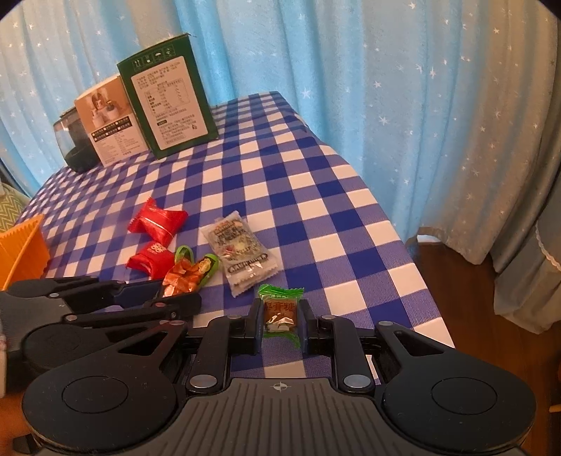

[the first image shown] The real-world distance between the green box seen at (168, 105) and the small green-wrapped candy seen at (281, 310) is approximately 39.7 cm.
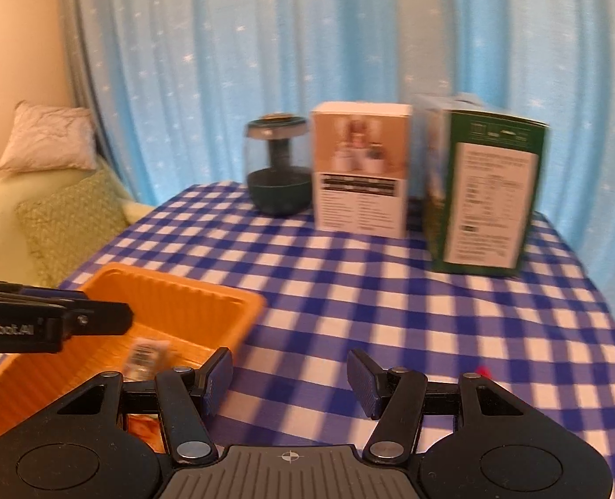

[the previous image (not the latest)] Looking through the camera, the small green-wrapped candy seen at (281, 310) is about 13.3 cm away.
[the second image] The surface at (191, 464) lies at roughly 4.9 cm from the camera.
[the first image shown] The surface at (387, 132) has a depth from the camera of 67.6 cm.
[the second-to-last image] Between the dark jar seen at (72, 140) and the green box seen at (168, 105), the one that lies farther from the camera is the dark jar.
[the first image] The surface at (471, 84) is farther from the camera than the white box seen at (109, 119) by 10.9 cm.
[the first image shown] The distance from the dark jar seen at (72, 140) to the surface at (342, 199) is 66.0 cm.
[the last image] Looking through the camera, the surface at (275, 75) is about 73.3 cm away.
